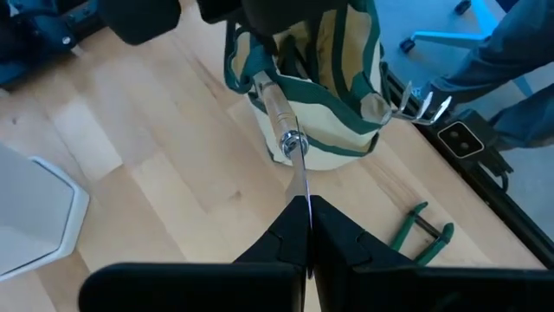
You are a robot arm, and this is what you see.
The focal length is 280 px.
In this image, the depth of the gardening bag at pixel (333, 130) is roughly 0.247 meters.
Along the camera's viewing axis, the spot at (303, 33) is 0.352 meters out.
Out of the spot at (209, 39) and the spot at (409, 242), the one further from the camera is the spot at (209, 39).
